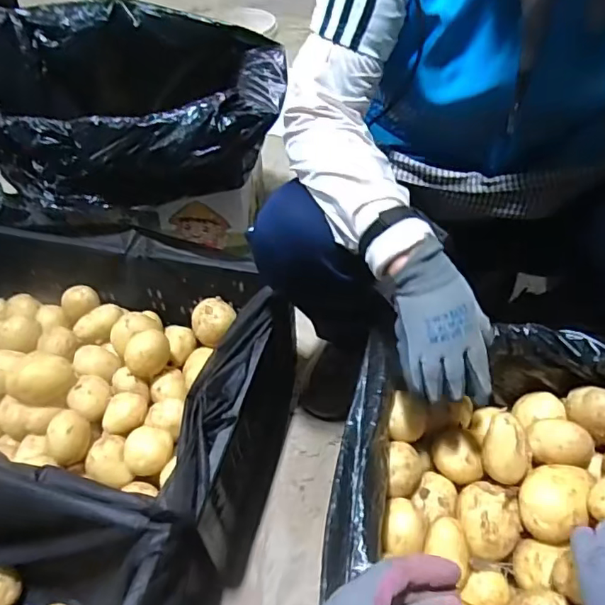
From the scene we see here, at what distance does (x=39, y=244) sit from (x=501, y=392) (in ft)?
2.43

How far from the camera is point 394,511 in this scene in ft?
1.88

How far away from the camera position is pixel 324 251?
1.932 ft

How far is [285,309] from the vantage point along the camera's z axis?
2.480 ft

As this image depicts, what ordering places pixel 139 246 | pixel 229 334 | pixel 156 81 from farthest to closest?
1. pixel 156 81
2. pixel 139 246
3. pixel 229 334

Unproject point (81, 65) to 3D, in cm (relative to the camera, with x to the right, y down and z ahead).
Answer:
(-42.2, -45.2, 103.1)

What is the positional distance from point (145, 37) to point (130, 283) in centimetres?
50.2

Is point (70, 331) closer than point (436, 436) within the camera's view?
No

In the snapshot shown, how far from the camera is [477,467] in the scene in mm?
618

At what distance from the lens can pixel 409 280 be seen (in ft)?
1.74

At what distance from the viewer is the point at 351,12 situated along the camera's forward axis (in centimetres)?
56.8

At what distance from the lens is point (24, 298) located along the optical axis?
3.026ft

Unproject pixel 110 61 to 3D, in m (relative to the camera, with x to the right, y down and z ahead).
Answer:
(-0.370, -0.463, 1.042)

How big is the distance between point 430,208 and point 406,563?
1.986 feet

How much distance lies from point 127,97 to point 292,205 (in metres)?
0.67

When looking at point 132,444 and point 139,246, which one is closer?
point 132,444

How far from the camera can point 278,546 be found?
74.1 centimetres

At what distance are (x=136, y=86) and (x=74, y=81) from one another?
115 mm

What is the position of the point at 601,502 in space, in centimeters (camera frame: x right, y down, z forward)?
(30.7, 20.6, 54.1)

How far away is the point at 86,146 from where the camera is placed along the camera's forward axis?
34.69 inches

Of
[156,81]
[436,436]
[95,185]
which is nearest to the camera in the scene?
[436,436]

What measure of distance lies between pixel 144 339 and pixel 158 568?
13.07 inches

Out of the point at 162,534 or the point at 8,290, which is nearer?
the point at 162,534
